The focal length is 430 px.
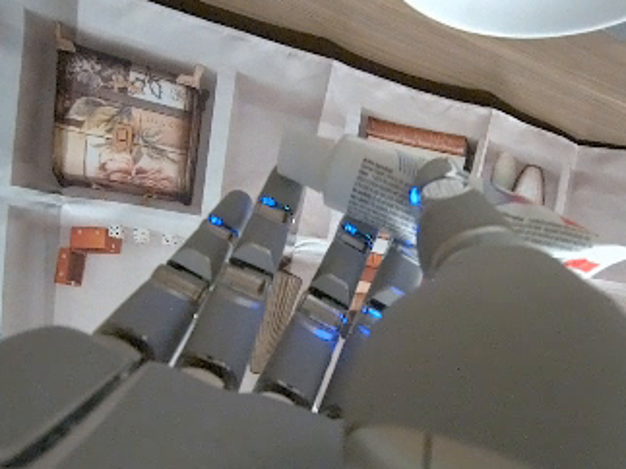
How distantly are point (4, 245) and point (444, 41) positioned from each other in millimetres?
450

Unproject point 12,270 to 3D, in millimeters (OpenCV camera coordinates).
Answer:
(-279, 34, 416)

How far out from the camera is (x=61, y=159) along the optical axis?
42.3 centimetres

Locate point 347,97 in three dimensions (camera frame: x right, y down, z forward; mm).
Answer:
(41, -138, 498)

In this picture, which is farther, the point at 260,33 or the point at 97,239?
the point at 260,33

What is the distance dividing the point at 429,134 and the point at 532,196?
0.181m

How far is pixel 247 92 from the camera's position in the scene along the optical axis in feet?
1.563

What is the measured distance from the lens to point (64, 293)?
1.437 ft

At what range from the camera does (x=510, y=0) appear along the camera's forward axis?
0.249 meters

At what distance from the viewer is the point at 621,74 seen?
0.420 m

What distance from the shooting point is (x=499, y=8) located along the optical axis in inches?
9.94

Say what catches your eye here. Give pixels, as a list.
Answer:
- toothpaste (394, 183)

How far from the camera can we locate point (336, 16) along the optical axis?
43.9 centimetres

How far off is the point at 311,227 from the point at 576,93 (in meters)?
0.327

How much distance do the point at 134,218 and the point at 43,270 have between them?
0.095 meters

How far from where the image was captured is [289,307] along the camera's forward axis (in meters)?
0.499

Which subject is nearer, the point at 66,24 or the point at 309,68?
the point at 66,24

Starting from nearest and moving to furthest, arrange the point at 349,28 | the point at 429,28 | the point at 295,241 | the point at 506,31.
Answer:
the point at 506,31 → the point at 429,28 → the point at 349,28 → the point at 295,241
